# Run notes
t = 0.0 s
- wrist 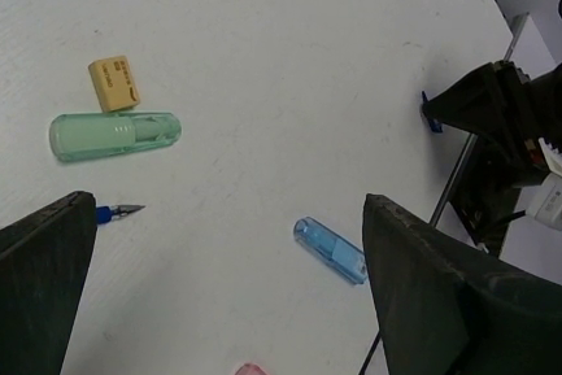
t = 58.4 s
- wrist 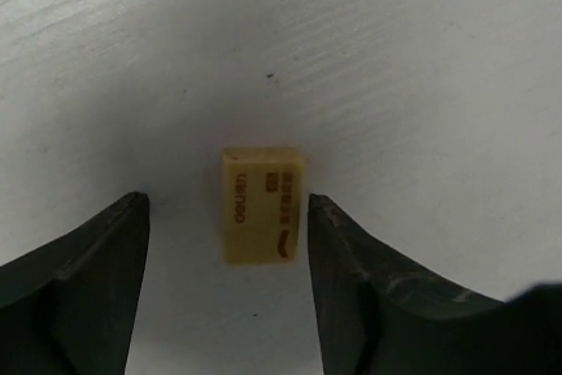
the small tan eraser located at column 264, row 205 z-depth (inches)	5.6
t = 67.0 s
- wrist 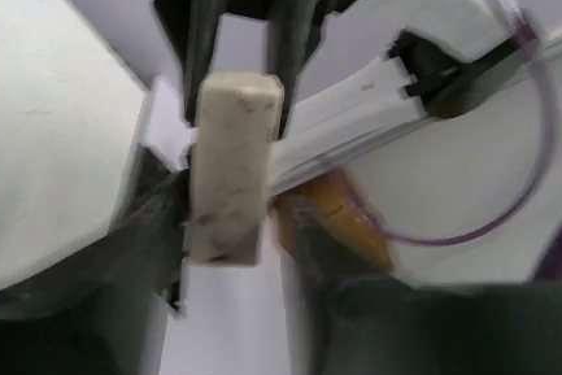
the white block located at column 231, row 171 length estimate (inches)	2.2
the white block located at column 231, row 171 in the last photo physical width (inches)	0.9
